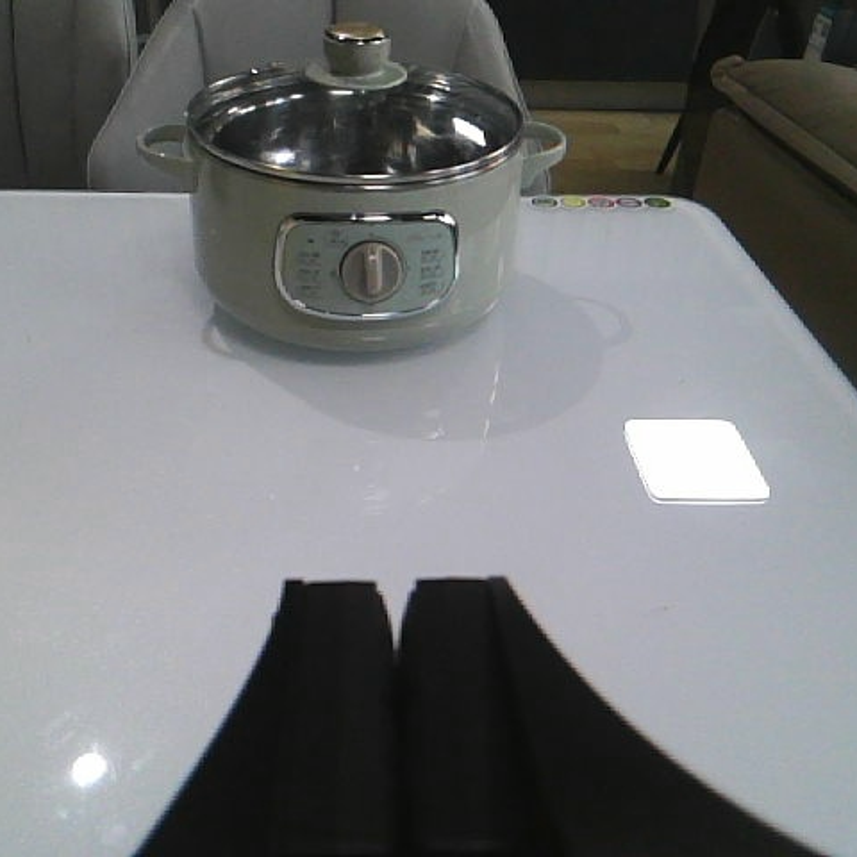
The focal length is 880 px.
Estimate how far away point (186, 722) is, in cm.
39.9
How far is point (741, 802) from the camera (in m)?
0.379
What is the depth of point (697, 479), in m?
0.545
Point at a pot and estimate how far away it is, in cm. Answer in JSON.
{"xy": [359, 177], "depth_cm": 53.8}
